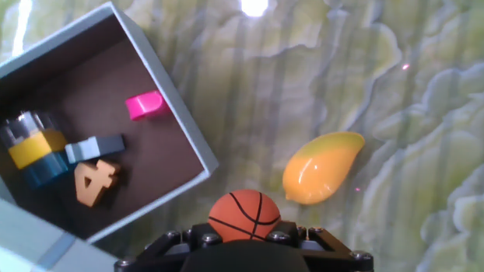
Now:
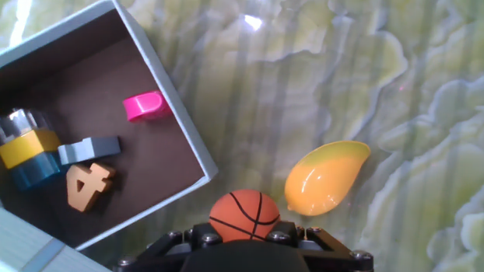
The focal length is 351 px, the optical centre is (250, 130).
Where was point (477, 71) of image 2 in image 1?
[470, 60]
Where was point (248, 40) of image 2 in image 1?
[245, 37]
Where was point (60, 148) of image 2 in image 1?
[67, 147]
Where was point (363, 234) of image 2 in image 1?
[359, 219]
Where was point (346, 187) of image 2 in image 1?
[342, 177]
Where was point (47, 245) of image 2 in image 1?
[60, 240]
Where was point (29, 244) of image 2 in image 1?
[42, 239]
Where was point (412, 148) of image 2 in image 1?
[406, 136]
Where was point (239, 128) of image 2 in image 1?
[238, 122]
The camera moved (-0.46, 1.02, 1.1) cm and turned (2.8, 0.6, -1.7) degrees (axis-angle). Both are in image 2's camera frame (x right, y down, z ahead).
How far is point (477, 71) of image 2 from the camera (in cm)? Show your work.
Same point in image 1: (470, 60)
Lens distortion: small
With the camera's turn undone = (470, 60) rotated by (-2.8, -0.6, 1.7) degrees = (465, 84)
Shift in y = 84 - 71 = 13 px
Pixels from centre = 84 - 130 = -46 px
Depth = (focal length * move down - pixels from centre * move ahead) / shift = (351 * 1.02 - (-46) * 1.1) / 13 = (358.02 - (-50.6)) / 13 = 408.62 / 13 = 31.4 cm
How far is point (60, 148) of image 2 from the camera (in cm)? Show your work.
Same point in image 1: (67, 147)
Lens distortion: small
With the camera's turn undone = (67, 147) rotated by (-2.8, -0.6, 1.7) degrees = (61, 159)
Shift in y = 159 - 148 = 11 px
Pixels from centre = 159 - 130 = 29 px
Depth = (focal length * move down - pixels from centre * move ahead) / shift = (351 * 1.02 - 29 * 1.1) / 11 = (358.02 - 31.9) / 11 = 326.12 / 11 = 29.6 cm
